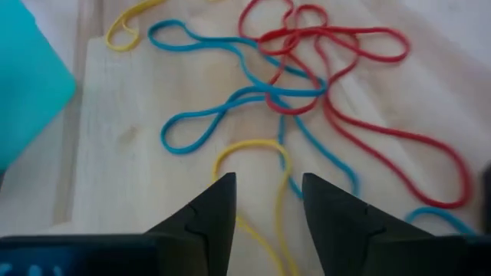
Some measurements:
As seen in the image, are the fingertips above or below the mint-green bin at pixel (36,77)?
below
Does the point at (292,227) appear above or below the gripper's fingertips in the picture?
below
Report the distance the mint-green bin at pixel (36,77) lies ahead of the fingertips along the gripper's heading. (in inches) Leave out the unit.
2.1
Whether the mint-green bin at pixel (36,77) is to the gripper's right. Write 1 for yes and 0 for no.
0
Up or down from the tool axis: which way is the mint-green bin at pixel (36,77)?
up
